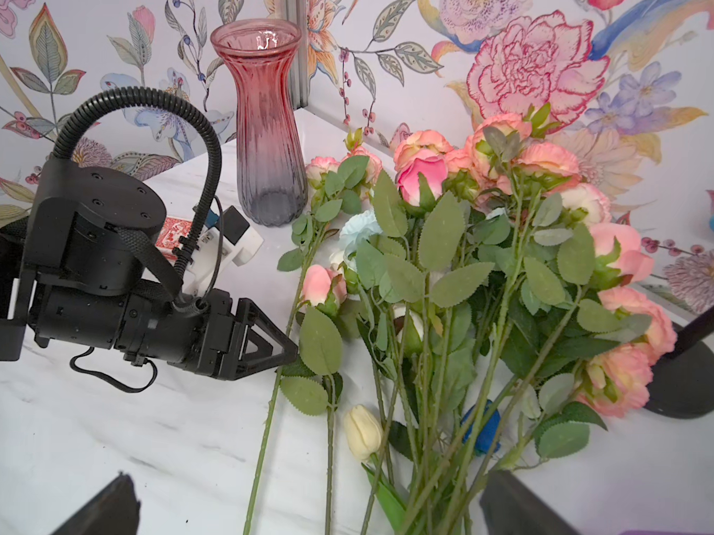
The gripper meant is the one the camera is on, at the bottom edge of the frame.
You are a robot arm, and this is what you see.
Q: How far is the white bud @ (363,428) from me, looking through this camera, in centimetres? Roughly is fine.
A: Approximately 31cm.
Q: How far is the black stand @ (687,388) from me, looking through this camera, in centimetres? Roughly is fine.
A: Approximately 34cm.
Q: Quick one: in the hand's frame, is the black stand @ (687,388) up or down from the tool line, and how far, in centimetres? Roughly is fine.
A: Down by 14cm.
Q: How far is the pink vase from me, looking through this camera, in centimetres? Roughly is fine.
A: Approximately 45cm.
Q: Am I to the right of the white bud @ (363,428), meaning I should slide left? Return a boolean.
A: False
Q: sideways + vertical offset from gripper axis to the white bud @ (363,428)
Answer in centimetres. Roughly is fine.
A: Right by 5cm / down by 14cm.
